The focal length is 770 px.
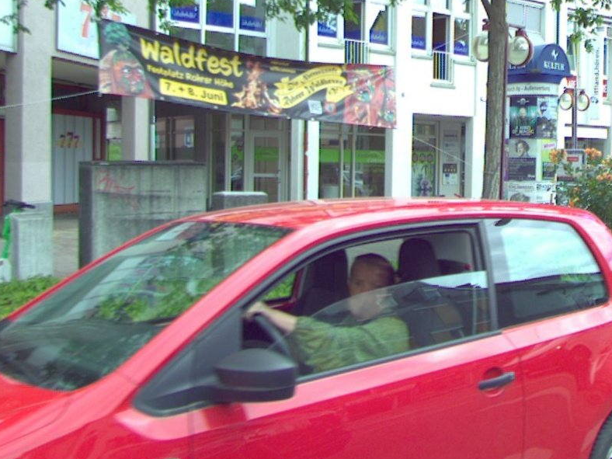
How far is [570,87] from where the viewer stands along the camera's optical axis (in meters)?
22.6

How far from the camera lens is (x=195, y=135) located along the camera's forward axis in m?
25.0

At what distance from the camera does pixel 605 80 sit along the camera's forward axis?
27185 mm

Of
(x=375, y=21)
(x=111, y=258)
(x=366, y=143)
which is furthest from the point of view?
(x=366, y=143)

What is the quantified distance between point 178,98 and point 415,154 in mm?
19906

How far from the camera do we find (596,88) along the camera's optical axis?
1032 inches

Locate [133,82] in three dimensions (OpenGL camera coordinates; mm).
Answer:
(-1365, 1126, -6207)

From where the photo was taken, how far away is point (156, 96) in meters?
6.29

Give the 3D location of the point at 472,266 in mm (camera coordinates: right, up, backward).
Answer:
(901, -189, -4117)

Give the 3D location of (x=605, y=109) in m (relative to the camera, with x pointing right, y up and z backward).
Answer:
(10.89, 4.17, -27.07)

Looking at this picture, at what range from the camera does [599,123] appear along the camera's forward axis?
27.2 metres

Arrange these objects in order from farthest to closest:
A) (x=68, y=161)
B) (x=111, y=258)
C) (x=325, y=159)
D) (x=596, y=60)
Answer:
(x=596, y=60) → (x=325, y=159) → (x=68, y=161) → (x=111, y=258)

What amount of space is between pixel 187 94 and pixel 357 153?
18.1 m

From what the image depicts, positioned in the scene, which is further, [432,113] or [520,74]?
[432,113]

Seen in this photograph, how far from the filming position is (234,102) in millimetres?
6780

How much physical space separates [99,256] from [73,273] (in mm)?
124

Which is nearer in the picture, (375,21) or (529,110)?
(529,110)

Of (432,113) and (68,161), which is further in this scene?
(432,113)

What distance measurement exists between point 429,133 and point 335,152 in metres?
4.06

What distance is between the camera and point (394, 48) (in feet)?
70.6

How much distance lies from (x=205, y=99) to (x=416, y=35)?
20.5 meters

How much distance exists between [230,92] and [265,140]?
21305 millimetres

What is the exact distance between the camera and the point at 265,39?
2059cm
